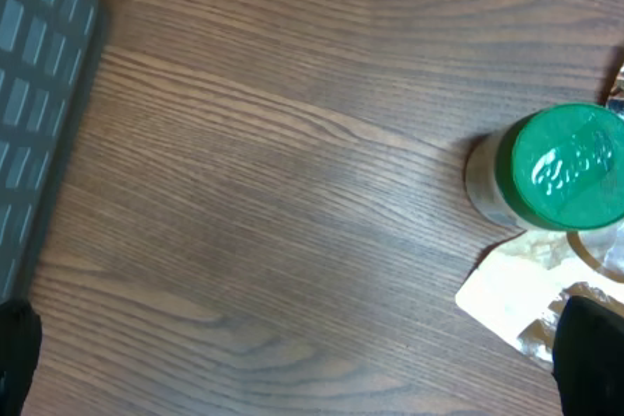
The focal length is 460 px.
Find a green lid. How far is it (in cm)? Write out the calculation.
Position in the image: (571, 161)
Edges: (571, 104), (571, 230)
Size in the image = 230 - 104 = 126 px
True size ~ 6.4 cm
Depth = focal length * true size / size in the image = 460 * 6.4 / 126 = 23.4 cm
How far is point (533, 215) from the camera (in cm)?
22.8
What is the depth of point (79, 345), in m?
0.329
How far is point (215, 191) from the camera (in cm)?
33.1
